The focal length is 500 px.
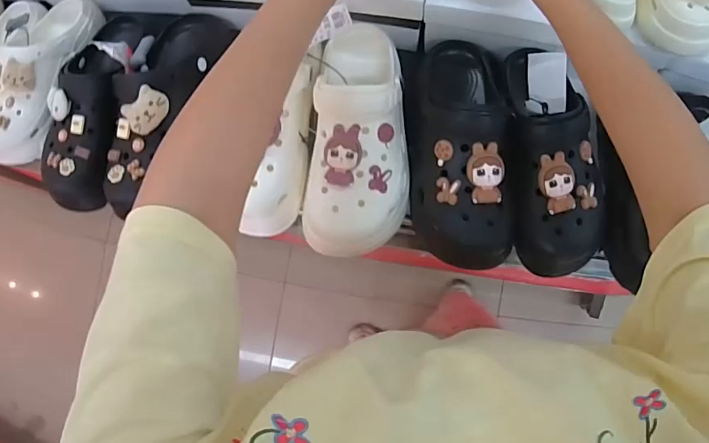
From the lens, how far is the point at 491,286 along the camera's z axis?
135.3 cm

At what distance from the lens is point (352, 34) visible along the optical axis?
21.16 inches

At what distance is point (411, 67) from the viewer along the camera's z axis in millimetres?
596

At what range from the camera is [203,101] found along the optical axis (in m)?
0.297

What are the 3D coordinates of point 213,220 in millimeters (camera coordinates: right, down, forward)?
(-89, 0, 310)

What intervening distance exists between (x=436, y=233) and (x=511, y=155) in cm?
10.8

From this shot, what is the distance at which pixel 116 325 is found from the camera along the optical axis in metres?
0.226

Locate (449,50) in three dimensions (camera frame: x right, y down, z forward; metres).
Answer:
(0.104, -0.182, 0.511)

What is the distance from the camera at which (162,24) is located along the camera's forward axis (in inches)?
21.96

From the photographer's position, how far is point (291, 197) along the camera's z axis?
19.61 inches

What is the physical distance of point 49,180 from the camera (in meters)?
0.505

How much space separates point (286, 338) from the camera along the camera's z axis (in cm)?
136.7

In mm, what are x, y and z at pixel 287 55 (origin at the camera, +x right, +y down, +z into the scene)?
(-47, -116, 335)

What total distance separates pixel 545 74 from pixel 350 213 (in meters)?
0.260

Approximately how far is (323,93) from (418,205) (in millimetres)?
149
